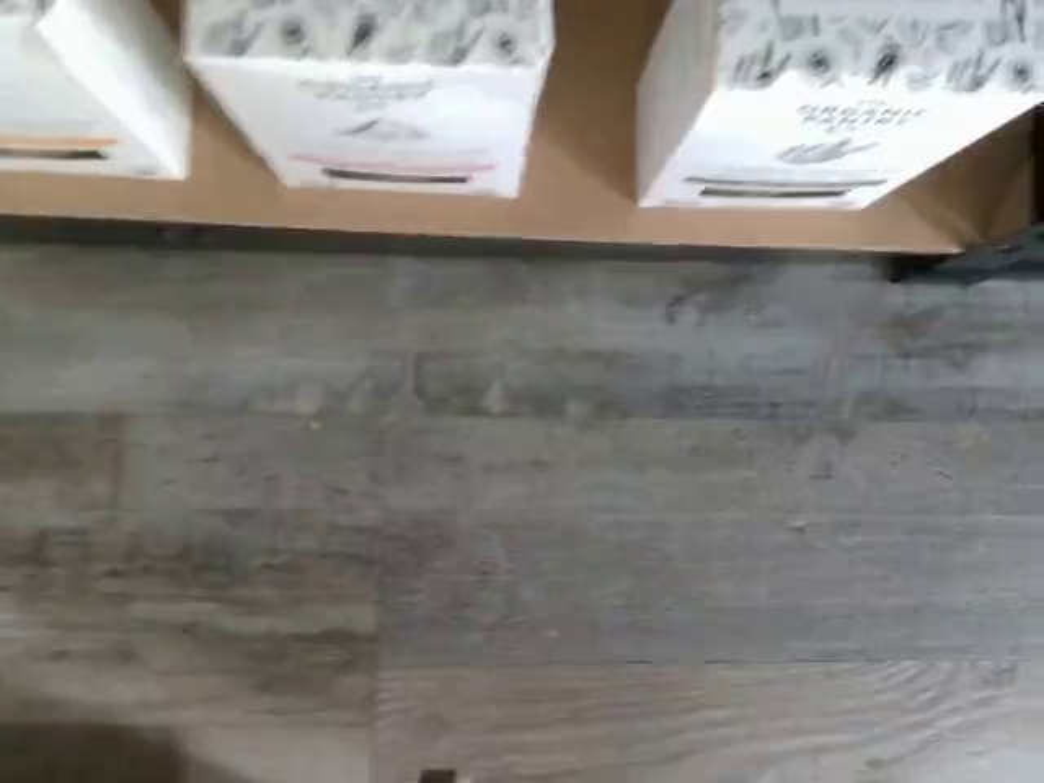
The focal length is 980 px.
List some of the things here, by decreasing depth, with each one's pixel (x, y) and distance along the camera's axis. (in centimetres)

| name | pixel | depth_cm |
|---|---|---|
| brown wooden shelf | [579, 181] | 52.1 |
| white cardboard box | [88, 87] | 38.0 |
| white cardboard box | [441, 97] | 36.3 |
| white cardboard box | [744, 103] | 35.4 |

